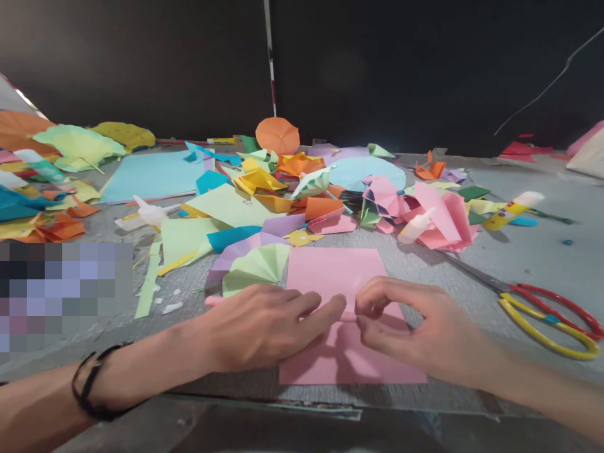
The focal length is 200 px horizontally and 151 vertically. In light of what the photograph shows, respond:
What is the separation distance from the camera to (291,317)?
169mm

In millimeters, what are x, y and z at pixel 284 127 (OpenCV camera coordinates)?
(-53, -397, 607)

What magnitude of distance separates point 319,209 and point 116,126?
749 mm

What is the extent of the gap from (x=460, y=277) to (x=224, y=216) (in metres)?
0.41

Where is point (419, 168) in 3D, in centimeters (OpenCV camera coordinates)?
(35.7, -23.4, 60.9)

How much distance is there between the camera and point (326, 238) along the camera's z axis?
1.196 feet

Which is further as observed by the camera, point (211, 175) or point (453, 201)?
point (211, 175)

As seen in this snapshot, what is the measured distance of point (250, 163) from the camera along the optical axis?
1.622 feet

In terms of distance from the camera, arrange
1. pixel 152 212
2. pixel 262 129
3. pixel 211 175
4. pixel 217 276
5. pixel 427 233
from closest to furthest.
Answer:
pixel 217 276 → pixel 152 212 → pixel 427 233 → pixel 211 175 → pixel 262 129

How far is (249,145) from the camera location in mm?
590

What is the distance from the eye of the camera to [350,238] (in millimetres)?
366

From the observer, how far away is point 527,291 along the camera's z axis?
28.9 centimetres

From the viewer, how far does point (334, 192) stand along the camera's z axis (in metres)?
0.44

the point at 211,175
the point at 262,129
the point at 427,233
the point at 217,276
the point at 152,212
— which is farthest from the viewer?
the point at 262,129

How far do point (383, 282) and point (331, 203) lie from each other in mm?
225

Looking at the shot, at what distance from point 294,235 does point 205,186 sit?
0.22 metres

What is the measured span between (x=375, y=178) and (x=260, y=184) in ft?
0.83

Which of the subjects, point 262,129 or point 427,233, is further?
point 262,129

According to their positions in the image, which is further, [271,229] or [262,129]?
[262,129]

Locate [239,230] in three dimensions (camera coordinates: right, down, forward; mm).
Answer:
(-101, 8, 333)

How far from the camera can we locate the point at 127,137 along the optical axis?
2.166 ft

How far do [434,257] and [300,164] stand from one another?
354 mm

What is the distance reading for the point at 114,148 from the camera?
609mm
